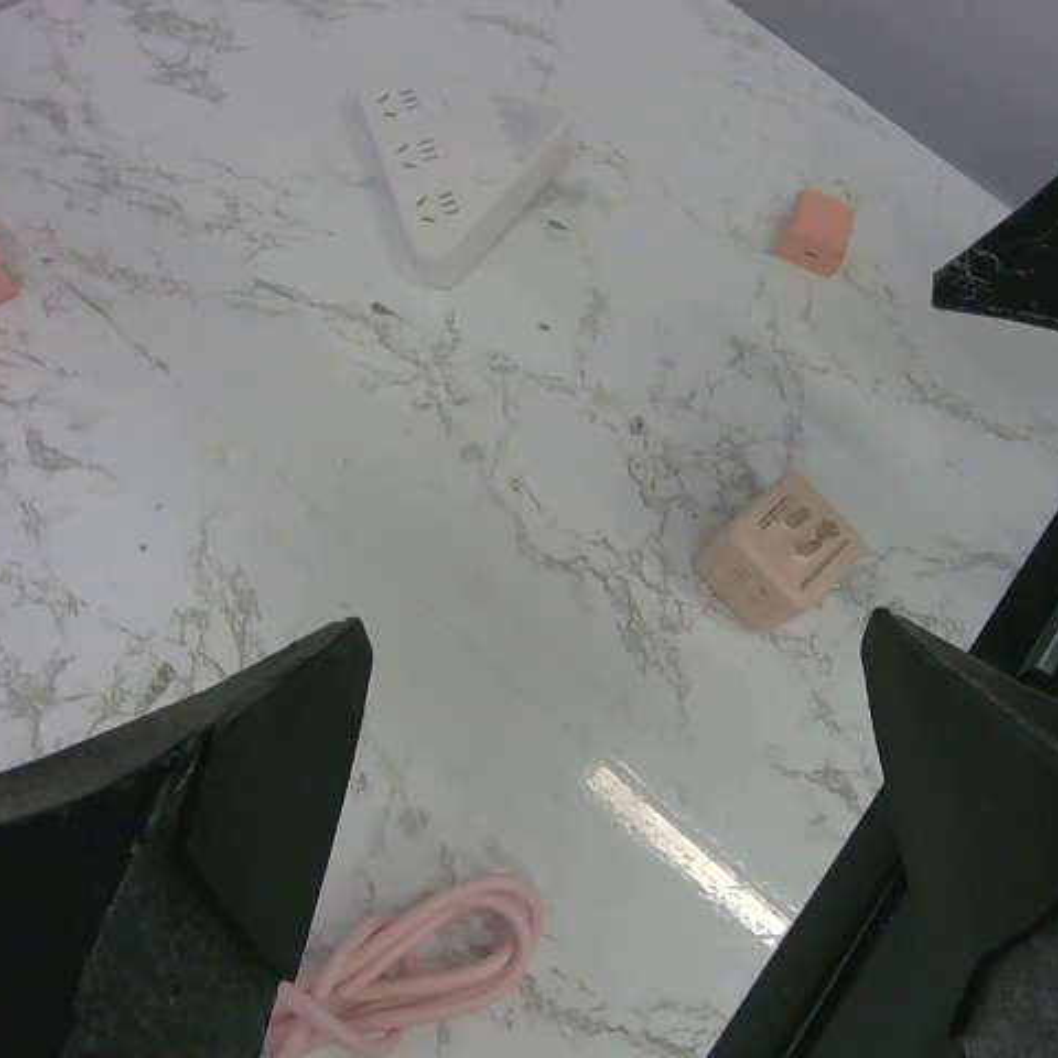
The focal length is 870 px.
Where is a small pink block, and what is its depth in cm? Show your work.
Pixel: (814, 236)
Opposite edges: (803, 268), (831, 196)
Span in pixels = √((831 − 803)² + (268 − 196)²) = 77 px
Physical span ≈ 5.0 cm
Depth = focal length × physical span / span in pixels = 870 × 5.0 / 77 = 56.5 cm
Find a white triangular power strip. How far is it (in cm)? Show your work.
Pixel: (466, 155)
Opposite edges: (393, 194), (568, 135)
Span in pixels = √((568 − 393)² + (194 − 135)²) = 185 px
Physical span ≈ 11.3 cm
Depth = focal length × physical span / span in pixels = 870 × 11.3 / 185 = 53.1 cm
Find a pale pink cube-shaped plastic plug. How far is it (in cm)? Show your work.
Pixel: (783, 552)
Opposite edges: (727, 605), (835, 507)
Span in pixels = √((835 − 727)² + (605 − 507)²) = 146 px
Physical span ≈ 7.6 cm
Depth = focal length × physical span / span in pixels = 870 × 7.6 / 146 = 45.3 cm
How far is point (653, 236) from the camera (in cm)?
56.4
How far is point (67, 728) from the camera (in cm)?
38.4
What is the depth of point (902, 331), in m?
0.57
